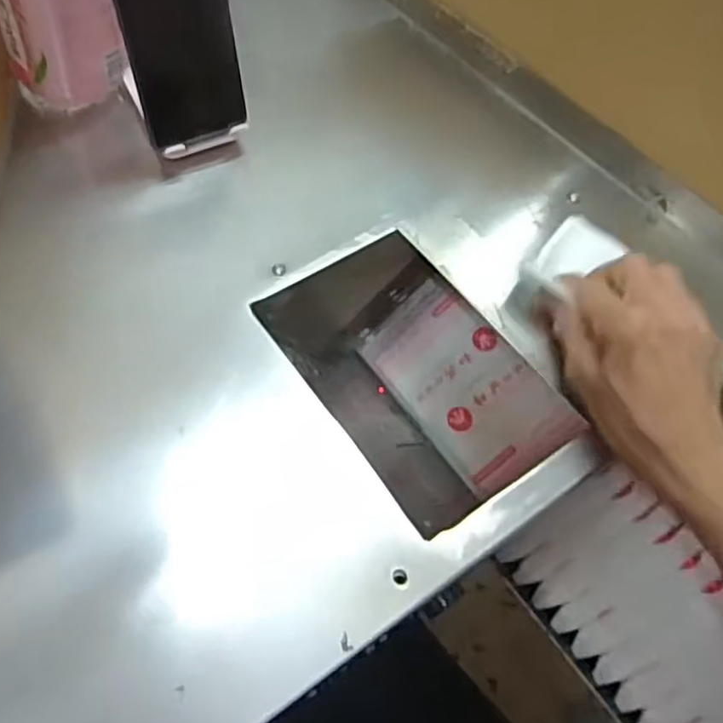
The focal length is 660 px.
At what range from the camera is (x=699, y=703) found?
1.445 ft

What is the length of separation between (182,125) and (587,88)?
303 millimetres

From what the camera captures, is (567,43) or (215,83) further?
(567,43)

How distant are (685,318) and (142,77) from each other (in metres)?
0.364

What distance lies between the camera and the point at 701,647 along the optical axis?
0.439m

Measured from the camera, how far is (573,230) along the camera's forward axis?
1.556 ft

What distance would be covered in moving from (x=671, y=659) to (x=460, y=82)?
449mm

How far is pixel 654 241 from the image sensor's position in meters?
0.525

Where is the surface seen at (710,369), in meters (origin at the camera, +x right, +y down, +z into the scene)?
(0.180, -0.001, 0.389)

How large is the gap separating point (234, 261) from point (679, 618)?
1.502ft

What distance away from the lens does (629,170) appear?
512mm

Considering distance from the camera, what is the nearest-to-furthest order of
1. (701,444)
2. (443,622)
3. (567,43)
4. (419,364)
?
(701,444) → (567,43) → (419,364) → (443,622)

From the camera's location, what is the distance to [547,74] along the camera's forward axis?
0.516 meters

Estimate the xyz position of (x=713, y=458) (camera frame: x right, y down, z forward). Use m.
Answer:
(0.172, 0.044, 0.375)

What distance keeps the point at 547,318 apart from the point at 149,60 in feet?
1.033

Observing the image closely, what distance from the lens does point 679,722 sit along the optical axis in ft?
1.444

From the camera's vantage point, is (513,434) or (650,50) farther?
(513,434)

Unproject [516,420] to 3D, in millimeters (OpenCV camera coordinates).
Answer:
(113, 39, 543)

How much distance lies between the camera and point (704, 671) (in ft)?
1.441

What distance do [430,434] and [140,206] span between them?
0.339 metres

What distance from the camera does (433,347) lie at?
0.563 m

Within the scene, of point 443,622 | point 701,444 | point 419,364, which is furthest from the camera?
point 443,622

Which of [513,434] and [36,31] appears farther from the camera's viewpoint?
[513,434]
